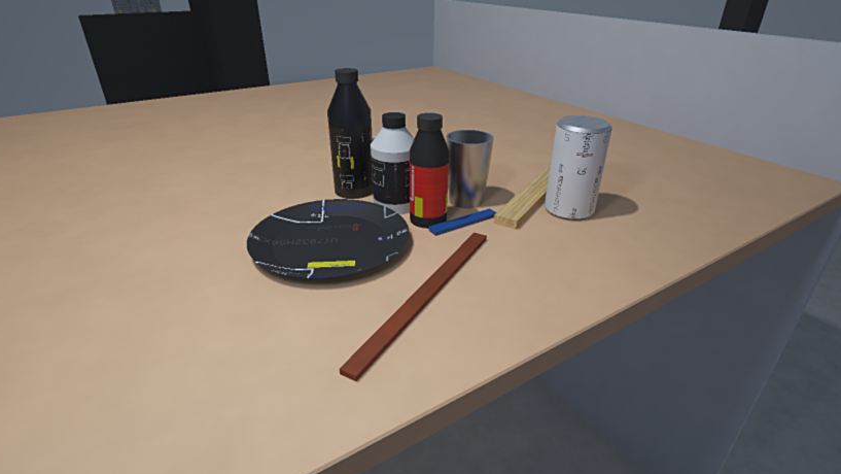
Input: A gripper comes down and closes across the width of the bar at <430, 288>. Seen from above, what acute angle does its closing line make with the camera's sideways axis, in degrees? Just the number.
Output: 30
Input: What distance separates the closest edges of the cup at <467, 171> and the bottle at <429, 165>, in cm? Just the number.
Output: 2.4
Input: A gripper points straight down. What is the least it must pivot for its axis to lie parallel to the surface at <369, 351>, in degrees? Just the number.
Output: 89
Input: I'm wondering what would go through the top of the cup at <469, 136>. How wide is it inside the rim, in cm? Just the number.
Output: 5.7
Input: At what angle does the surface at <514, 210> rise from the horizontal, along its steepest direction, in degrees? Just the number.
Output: 0
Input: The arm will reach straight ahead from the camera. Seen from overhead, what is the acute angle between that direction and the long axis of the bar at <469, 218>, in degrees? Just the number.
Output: 57
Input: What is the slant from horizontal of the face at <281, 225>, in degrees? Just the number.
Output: 23
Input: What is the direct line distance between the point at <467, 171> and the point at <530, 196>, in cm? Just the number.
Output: 10.3
